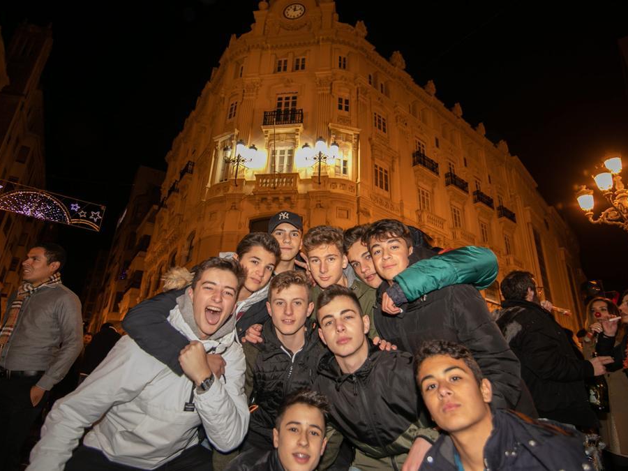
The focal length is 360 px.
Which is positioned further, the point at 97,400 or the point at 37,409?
the point at 37,409

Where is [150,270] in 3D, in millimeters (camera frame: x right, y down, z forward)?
(-11501, 2425, 25073)

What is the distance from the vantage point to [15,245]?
3506 centimetres

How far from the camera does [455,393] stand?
241 cm

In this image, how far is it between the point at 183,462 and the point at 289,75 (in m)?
21.5

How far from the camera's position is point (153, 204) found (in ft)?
105

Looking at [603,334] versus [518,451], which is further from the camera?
[603,334]

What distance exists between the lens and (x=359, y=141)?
19.8 m

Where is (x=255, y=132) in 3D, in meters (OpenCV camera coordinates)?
(-3.26, -5.69, 19.81)

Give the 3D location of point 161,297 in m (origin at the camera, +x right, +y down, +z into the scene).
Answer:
(-1.32, 0.53, 3.08)

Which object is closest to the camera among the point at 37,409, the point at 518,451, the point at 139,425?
the point at 518,451

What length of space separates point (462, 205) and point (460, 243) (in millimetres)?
3620

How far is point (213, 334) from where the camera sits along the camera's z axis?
10.00 feet

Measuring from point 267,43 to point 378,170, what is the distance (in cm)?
1064

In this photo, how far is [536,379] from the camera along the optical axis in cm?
386

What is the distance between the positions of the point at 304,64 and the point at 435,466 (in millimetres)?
22682

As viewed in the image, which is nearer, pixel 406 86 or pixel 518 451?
pixel 518 451

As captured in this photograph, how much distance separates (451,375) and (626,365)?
379 centimetres

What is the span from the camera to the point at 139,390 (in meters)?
2.68

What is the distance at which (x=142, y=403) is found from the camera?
2728 millimetres

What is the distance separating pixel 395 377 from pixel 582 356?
13.8 feet

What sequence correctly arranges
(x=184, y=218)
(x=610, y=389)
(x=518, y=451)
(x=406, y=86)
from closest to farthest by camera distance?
(x=518, y=451) → (x=610, y=389) → (x=184, y=218) → (x=406, y=86)

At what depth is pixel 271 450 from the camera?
3.09m
